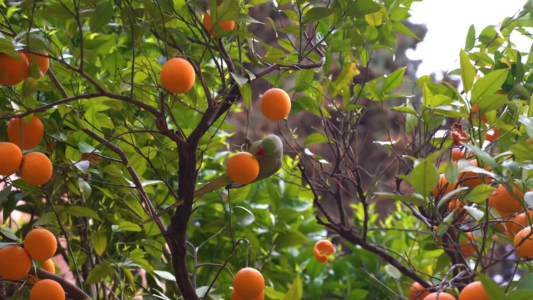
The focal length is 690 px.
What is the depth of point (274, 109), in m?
1.466
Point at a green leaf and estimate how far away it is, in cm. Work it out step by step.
Location: (466, 71)
Edge pixels: (462, 49), (469, 90)
Span in the image = sqrt((469 - 462)**2 + (90 - 49)**2) = 42 px
Real span ~ 8.3 cm
Depth = focal length * real span / span in the image = 690 * 8.3 / 42 = 136.4 cm
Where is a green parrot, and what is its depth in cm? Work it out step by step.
Location: (264, 160)
Edge pixels: (140, 224), (282, 147)
Span in the image = sqrt((282 - 140)**2 + (224 - 147)**2) = 162 px
Real span ~ 34.3 cm
Depth = focal length * real span / span in the image = 690 * 34.3 / 162 = 146.1 cm
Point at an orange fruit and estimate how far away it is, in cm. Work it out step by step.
Location: (27, 132)
Edge pixels: (7, 131), (43, 133)
Span in the image = sqrt((43 - 7)**2 + (133 - 131)**2) = 36 px
Real span ~ 7.7 cm
Depth = focal length * real span / span in the image = 690 * 7.7 / 36 = 147.6 cm
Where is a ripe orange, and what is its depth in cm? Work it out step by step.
Location: (177, 76)
Edge pixels: (167, 61), (188, 90)
Span in the image = sqrt((188 - 167)**2 + (90 - 61)**2) = 36 px
Real span ~ 6.9 cm
Depth = focal length * real span / span in the image = 690 * 6.9 / 36 = 132.2 cm
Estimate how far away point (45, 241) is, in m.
1.434
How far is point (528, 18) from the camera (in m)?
1.787
